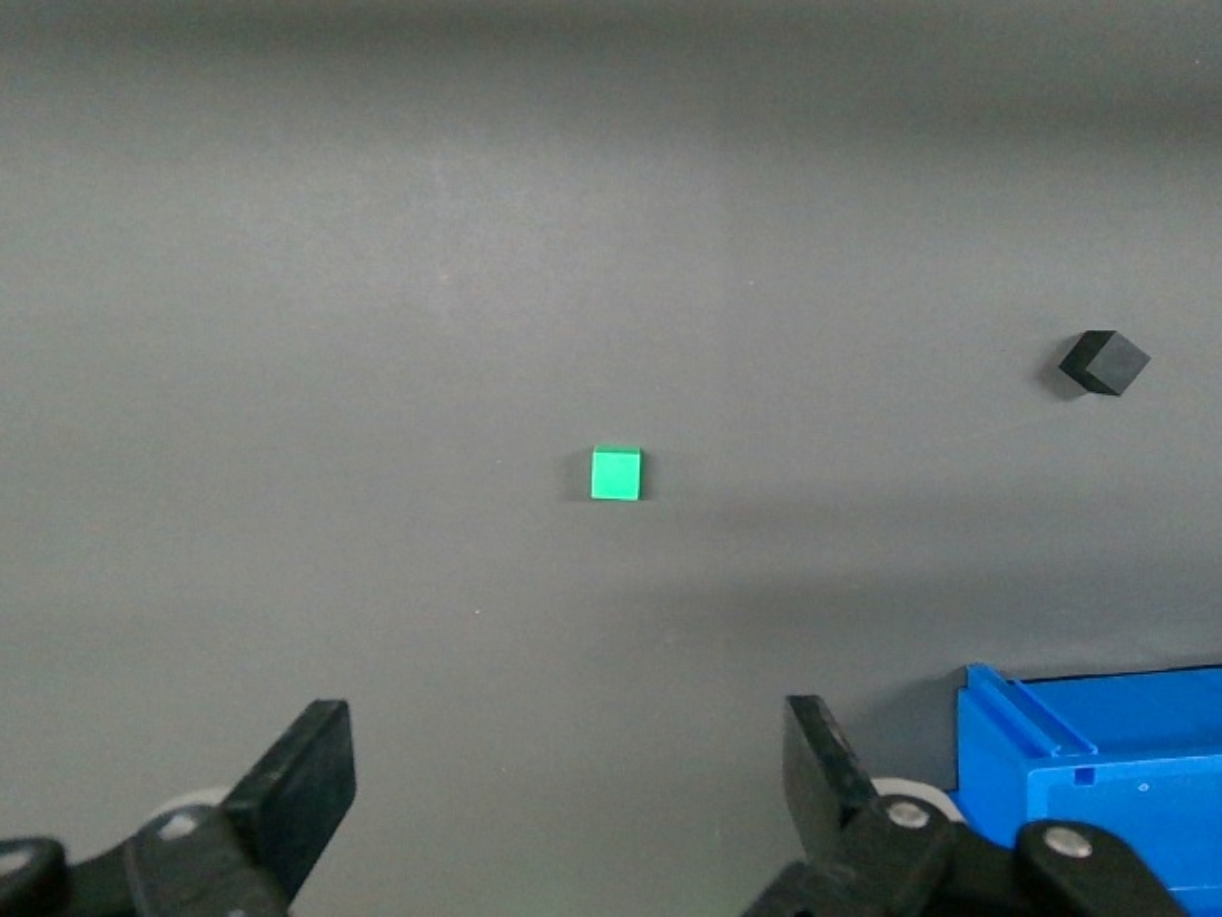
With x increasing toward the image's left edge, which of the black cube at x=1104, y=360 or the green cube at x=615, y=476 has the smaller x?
the black cube
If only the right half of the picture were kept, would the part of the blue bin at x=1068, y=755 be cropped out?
no
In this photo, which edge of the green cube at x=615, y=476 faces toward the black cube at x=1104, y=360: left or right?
right
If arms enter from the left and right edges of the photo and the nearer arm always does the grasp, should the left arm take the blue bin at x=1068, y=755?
no
